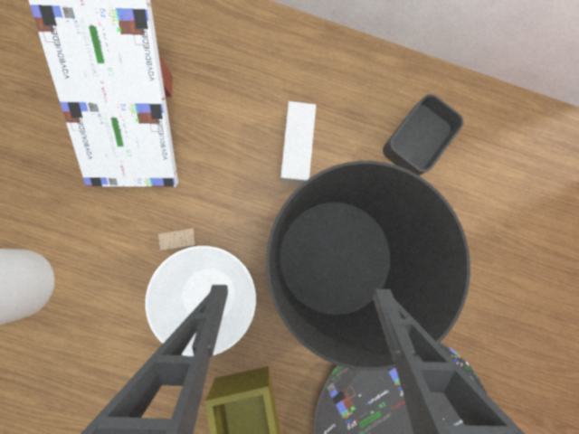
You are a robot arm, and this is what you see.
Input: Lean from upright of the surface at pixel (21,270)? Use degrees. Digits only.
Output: 1
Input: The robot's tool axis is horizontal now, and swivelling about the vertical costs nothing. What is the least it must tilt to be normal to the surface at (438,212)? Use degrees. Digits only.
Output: 3
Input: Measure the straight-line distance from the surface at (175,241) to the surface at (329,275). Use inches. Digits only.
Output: 9.2
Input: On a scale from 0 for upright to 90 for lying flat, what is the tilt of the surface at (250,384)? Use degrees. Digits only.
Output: 0
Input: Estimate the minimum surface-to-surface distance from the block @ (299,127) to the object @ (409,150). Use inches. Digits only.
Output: 4.6
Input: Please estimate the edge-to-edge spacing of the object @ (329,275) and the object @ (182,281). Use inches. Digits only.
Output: 1.2
